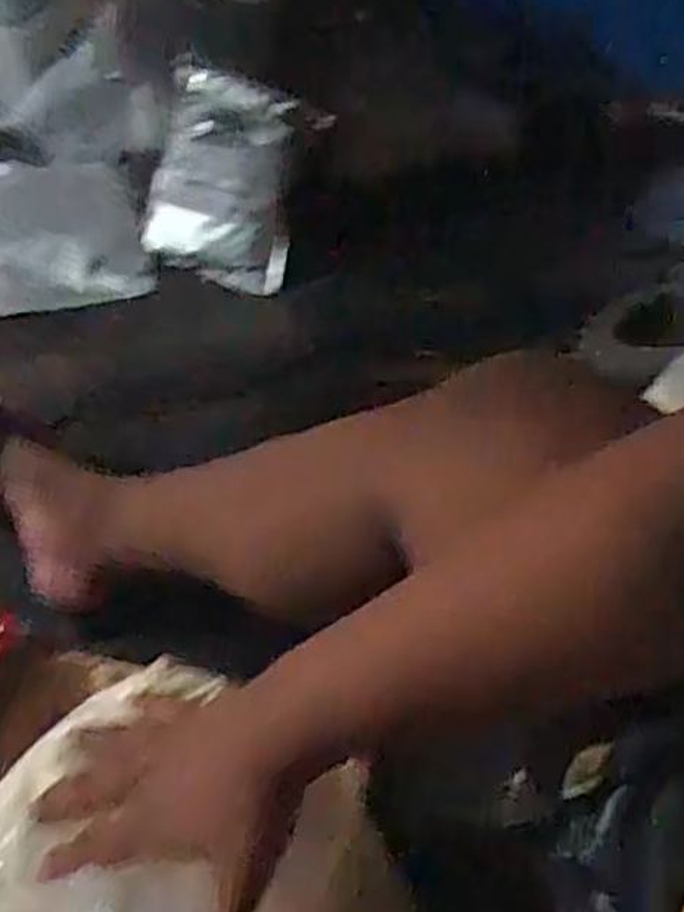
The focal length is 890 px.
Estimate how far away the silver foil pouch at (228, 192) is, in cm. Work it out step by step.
Edges: (249, 79), (207, 279)
Real size ≈ 25.8 cm
Apparent size = √((249 - 207)² + (279 - 79)²) = 204 px
Distance = focal length × real size / apparent size = 890 × 25.8 / 204 = 112.6 cm
